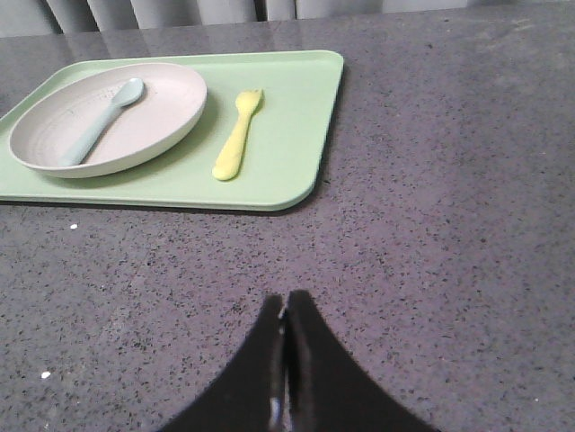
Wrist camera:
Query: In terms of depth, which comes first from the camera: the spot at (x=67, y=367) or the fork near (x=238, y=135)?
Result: spot at (x=67, y=367)
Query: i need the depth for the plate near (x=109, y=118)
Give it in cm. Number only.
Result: 47.1
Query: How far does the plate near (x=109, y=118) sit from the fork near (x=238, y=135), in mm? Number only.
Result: 150
